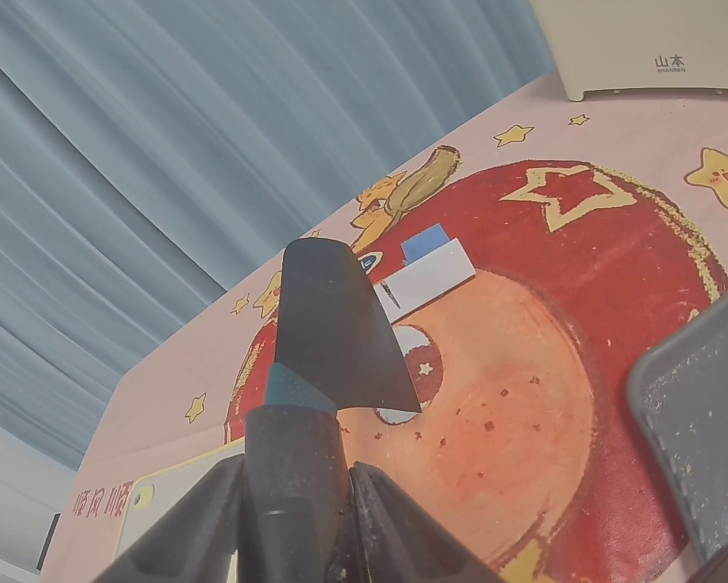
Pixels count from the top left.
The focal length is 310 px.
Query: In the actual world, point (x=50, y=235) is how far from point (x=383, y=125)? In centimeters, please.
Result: Around 120.8 centimeters, point to point.
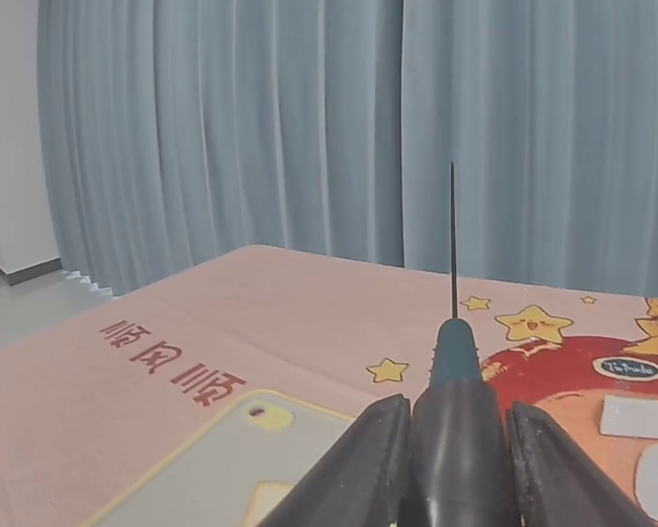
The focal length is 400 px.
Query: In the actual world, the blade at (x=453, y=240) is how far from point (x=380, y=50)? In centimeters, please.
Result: Around 54.9 centimeters, point to point.
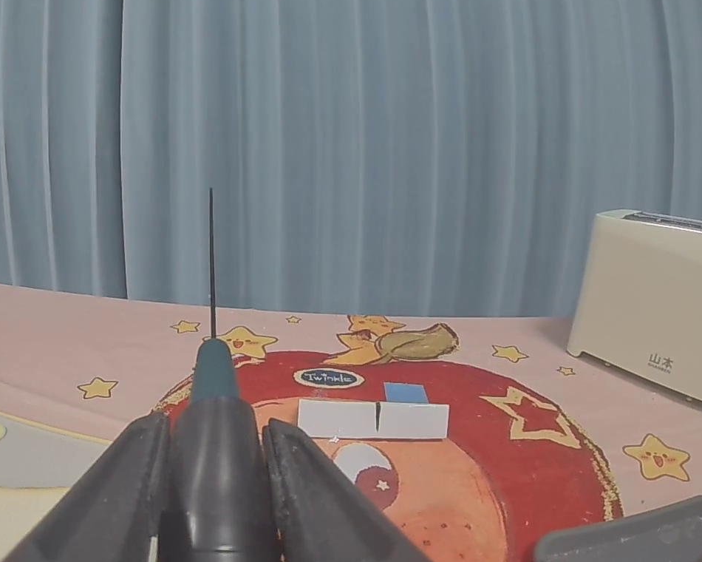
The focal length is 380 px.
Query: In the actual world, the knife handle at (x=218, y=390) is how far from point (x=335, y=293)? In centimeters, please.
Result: Around 96.6 centimeters, point to point.
